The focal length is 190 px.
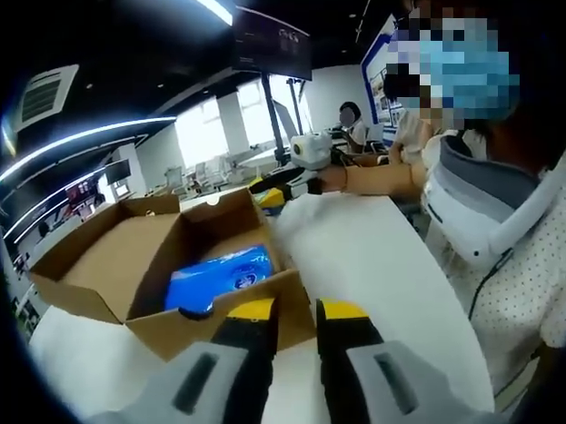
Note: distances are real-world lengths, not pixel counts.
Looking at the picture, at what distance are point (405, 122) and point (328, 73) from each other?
11.912ft

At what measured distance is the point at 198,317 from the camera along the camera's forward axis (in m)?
0.12

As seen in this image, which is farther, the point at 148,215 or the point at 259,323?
the point at 148,215

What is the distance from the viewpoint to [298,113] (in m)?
1.59

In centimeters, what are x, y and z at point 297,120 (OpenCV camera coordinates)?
(12.4, -83.7, 159.8)

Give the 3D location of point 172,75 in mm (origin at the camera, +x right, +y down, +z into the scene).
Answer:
(-2128, -2556, 2445)

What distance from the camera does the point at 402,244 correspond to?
0.25 metres

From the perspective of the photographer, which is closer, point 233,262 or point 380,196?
point 233,262

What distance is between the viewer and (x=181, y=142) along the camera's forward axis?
4.57 metres

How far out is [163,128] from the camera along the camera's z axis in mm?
4365

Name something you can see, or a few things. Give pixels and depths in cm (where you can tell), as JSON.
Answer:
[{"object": "person", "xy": [521, 300]}, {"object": "open brown cardboard shoe box", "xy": [185, 331], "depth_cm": 11.5}, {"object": "blue soft pack", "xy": [220, 279], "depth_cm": 18.4}]

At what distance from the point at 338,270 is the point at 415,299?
0.11 meters

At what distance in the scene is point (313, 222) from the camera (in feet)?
1.27

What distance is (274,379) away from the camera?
0.403ft

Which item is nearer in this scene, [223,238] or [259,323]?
[259,323]

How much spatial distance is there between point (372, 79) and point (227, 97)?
3384 millimetres

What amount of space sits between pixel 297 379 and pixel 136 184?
6112mm

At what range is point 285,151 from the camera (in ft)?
3.27
